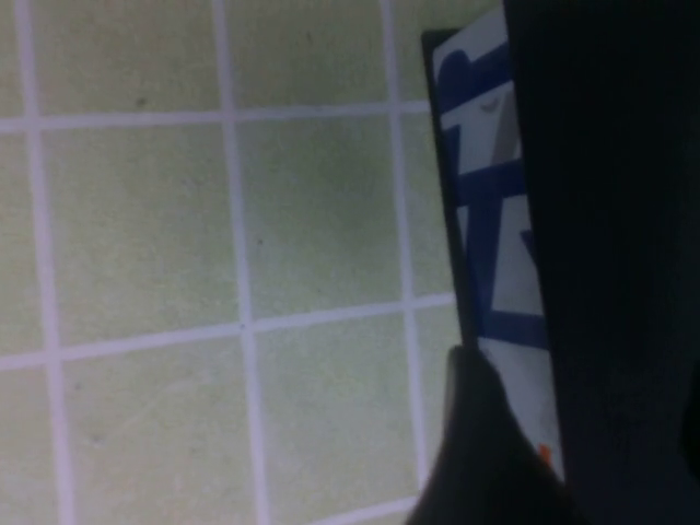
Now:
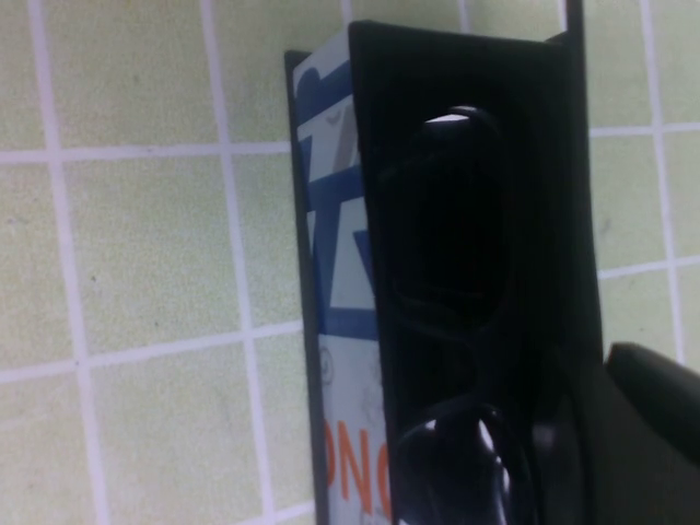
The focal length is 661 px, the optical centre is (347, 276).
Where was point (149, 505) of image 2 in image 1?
[306, 474]
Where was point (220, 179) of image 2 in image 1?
[387, 142]
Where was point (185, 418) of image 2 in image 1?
[344, 388]
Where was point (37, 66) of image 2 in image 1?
[213, 22]
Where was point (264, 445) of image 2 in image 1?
[421, 423]
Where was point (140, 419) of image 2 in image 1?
[301, 386]
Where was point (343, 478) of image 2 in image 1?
hidden
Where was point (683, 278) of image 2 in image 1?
out of view
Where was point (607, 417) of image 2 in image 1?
on the gripper
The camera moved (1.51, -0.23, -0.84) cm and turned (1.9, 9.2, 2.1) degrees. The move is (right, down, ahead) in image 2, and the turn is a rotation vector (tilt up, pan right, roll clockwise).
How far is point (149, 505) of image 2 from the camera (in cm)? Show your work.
Same point in image 1: (306, 474)
Lens distortion: small
Without the rotation = (306, 474) rotated by (-1.9, -9.2, -2.1) degrees = (204, 506)
Shift in x = 204 − 149 = 55 px
Pixels from centre = 204 − 347 = -143 px
Depth = (focal length × move right − pixels from centre × move ahead) / shift = (661 × 1.51 − (-143) × (-0.84)) / 55 = (998.11 − 120.12) / 55 = 877.99 / 55 = 16.0 cm
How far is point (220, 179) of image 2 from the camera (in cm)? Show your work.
Same point in image 1: (387, 142)
Lens distortion: small
Without the rotation = (387, 142) rotated by (-1.9, -9.2, -2.1) degrees = (276, 165)
Shift in x = 276 − 220 = 56 px
Pixels from centre = 276 − 347 = -71 px
Depth = (focal length × move right − pixels from centre × move ahead) / shift = (661 × 1.51 − (-71) × (-0.84)) / 56 = (998.11 − 59.64) / 56 = 938.47 / 56 = 16.8 cm
